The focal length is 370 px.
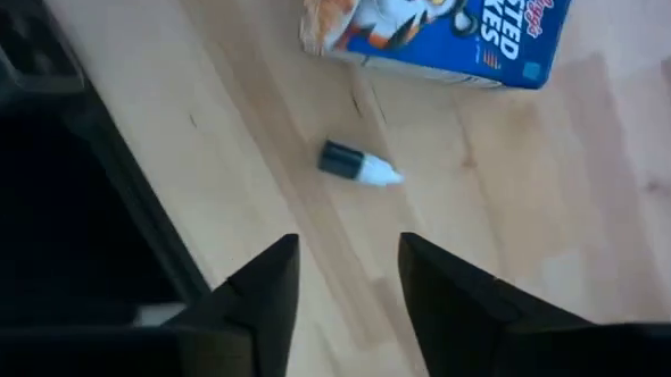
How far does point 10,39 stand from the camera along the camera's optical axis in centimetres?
16.0

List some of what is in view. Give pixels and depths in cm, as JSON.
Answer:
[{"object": "blue box", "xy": [438, 28], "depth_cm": 17.0}, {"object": "tiny bottle", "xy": [357, 165], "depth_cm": 20.8}]

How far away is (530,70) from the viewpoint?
6.98 inches

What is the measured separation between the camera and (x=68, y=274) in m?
0.233

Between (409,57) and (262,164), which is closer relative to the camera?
(409,57)

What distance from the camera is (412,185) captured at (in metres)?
0.230

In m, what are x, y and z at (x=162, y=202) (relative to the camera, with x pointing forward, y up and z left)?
(0.224, -0.009, 0.107)

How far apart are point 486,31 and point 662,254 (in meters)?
0.201

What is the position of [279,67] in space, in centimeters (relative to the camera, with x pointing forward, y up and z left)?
(20.9, 6.9, 3.2)

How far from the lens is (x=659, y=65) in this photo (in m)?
0.219

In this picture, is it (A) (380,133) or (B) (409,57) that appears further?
(A) (380,133)

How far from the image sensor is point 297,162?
0.731ft

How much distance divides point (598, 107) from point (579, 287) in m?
0.119

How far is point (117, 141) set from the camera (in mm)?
213

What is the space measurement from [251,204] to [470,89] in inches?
5.79

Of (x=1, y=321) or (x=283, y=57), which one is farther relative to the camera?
(x=1, y=321)

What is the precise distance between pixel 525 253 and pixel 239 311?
0.759ft

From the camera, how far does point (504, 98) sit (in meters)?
0.219
